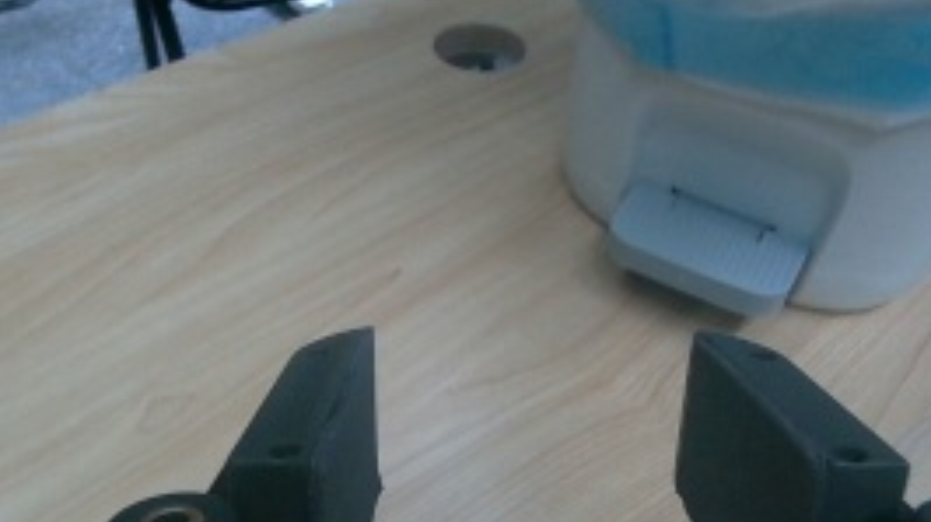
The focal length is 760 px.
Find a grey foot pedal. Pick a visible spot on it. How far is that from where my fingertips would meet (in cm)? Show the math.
Where the fingertips would meet: pixel (526, 419), depth ≈ 11.4 cm
Grey foot pedal: pixel (722, 257), depth ≈ 26.8 cm
Forward = object depth − fingertip depth = 26.8 − 11.4 = 15.4 cm
Right of the fingertips ≈ 8.2 cm
Down from the fingertips ≈ -4.7 cm
Straight-line distance = √(forward² + right² + down²) = √(15.4² + 8.2² + (-4.7)²) = 18.1 cm
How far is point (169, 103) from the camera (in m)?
0.363
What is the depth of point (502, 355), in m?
0.275
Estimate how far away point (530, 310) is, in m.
0.289
